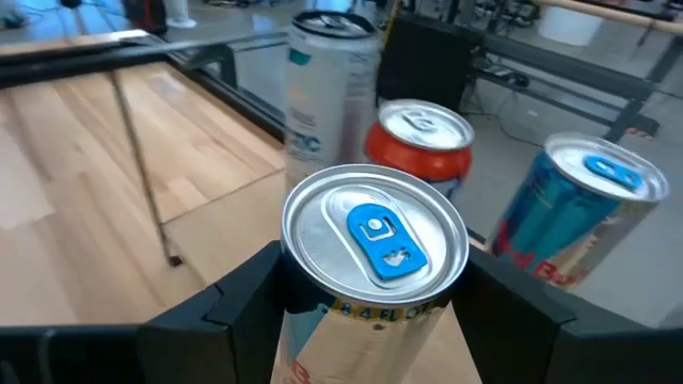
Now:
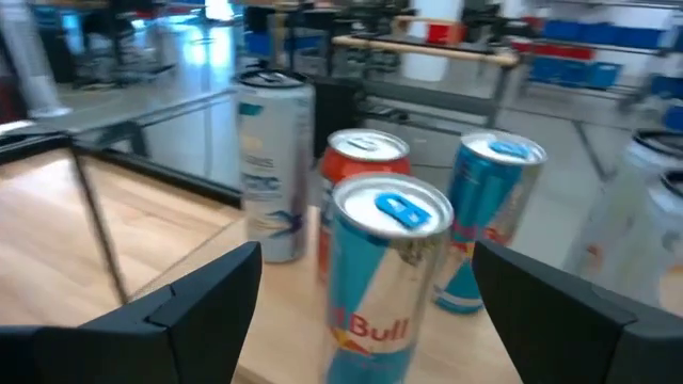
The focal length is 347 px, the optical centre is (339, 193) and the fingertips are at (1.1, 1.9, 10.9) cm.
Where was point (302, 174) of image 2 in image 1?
[350, 140]
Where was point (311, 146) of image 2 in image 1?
[370, 109]
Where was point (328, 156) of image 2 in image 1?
[372, 129]
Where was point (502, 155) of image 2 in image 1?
[597, 178]
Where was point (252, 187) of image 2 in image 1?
[293, 143]
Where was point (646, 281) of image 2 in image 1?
out of view
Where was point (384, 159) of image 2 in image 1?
[438, 147]
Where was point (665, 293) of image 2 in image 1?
out of view
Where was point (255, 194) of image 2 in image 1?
[295, 151]
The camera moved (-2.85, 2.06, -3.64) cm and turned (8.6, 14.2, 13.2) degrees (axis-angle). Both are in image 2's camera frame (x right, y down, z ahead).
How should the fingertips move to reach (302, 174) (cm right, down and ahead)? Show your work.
Same point in image 1: (350, 140)
Lens distortion: small
With the camera's turn undone = (350, 140) rotated by (-8.6, -14.2, -13.2) degrees = (257, 201)
Parallax in x = 257 - 302 = -45 px
Pixels from centre = 257 - 339 = -82 px
Depth = (focal length * move right - pixels from centre * move ahead) / parallax = (347 * (-2.85) - (-82) * (-3.64)) / (-45) = (-988.95 - 298.48) / (-45) = -1287.43 / (-45) = 28.6 cm
Right of the camera = (x - centre x) * depth / focal length = (302 - 339) * 28.6 / 347 = -3.0 cm
Down from the camera = (y - centre y) * depth / focal length = (174 - 193) * 28.6 / 347 = -1.6 cm
Offset = (right, down, depth) - fingertips = (-3.0, -1.6, 28.6) - (1.1, 1.9, 10.9) = (-4.1, -3.5, 17.7) cm
Between the fingers? no
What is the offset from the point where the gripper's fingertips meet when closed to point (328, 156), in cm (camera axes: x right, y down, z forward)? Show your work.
Same point in image 1: (372, 129)
Lens distortion: small
With the camera's turn undone = (372, 129) rotated by (-8.6, -14.2, -13.2) degrees = (277, 185)
Parallax in x = 277 - 328 = -51 px
Pixels from centre = 277 - 339 = -62 px
Depth = (focal length * move right - pixels from centre * move ahead) / parallax = (347 * (-2.85) - (-62) * (-3.64)) / (-51) = (-988.95 - 225.68) / (-51) = -1214.63 / (-51) = 23.8 cm
Right of the camera = (x - centre x) * depth / focal length = (328 - 339) * 23.8 / 347 = -0.8 cm
Down from the camera = (y - centre y) * depth / focal length = (156 - 193) * 23.8 / 347 = -2.5 cm
Offset = (right, down, depth) - fingertips = (-0.8, -2.5, 23.8) - (1.1, 1.9, 10.9) = (-1.9, -4.4, 12.9) cm
Between the fingers? no
